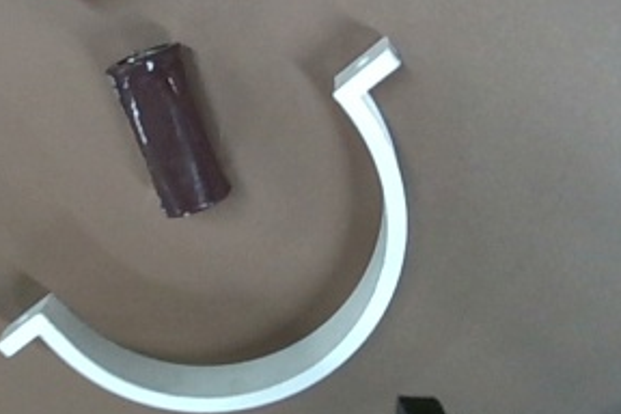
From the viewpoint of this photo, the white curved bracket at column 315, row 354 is 13.1in away.
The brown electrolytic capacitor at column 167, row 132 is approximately 1.0in in width.
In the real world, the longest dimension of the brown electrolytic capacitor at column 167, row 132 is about 2.4in.
